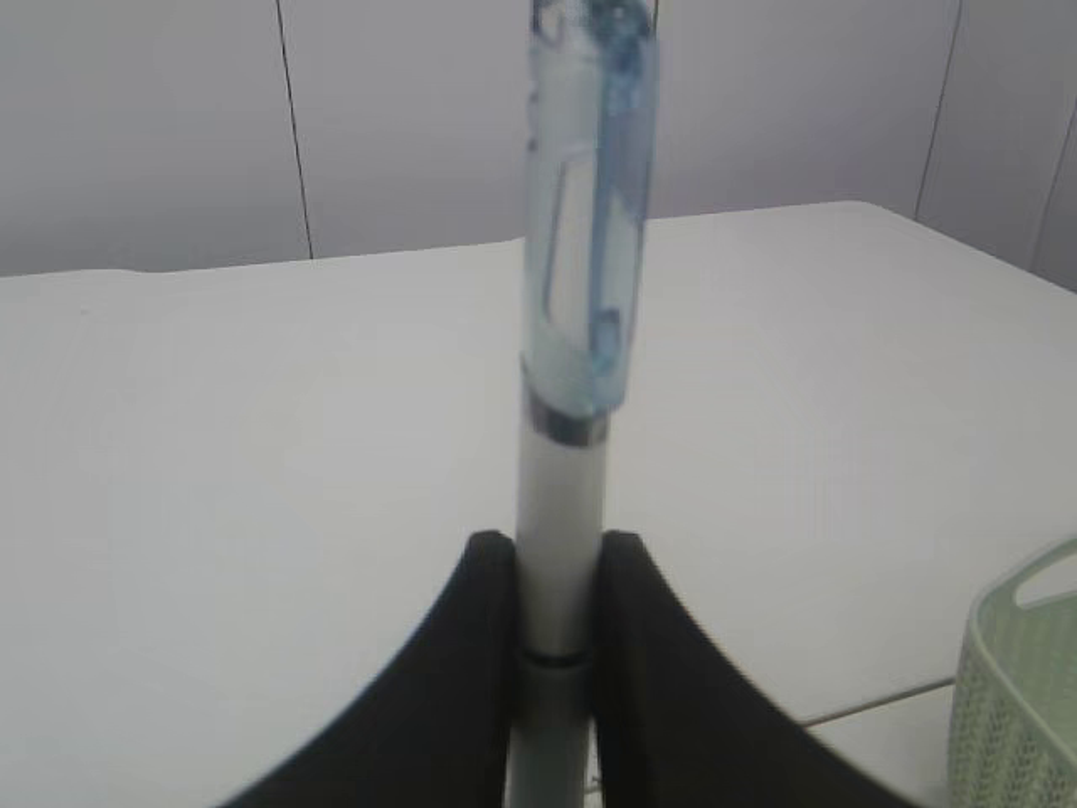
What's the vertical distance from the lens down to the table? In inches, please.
10.7

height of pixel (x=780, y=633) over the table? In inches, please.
0.0

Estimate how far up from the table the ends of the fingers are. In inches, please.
7.4

